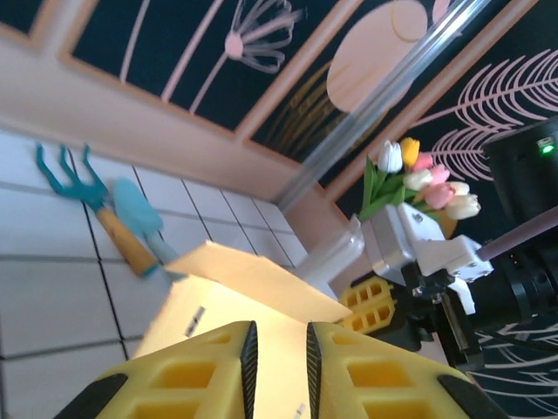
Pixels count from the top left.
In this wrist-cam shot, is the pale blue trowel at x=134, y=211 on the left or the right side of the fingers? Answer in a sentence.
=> To center on the pale blue trowel at x=134, y=211, the arm must translate left.
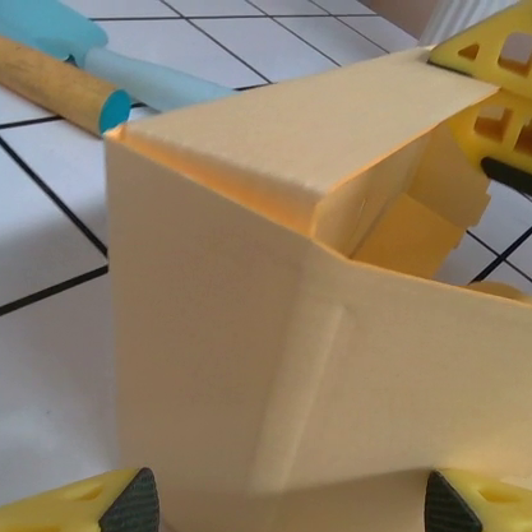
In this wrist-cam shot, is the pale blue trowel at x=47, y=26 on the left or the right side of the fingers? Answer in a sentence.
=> To center on the pale blue trowel at x=47, y=26, the arm must translate left.
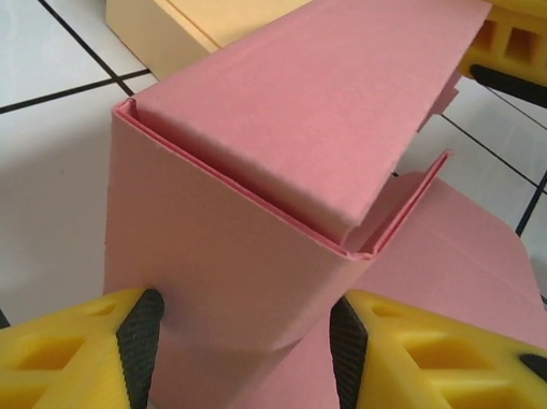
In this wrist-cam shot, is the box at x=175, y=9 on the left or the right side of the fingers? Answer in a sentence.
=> To center on the box at x=175, y=9, the arm must translate left.
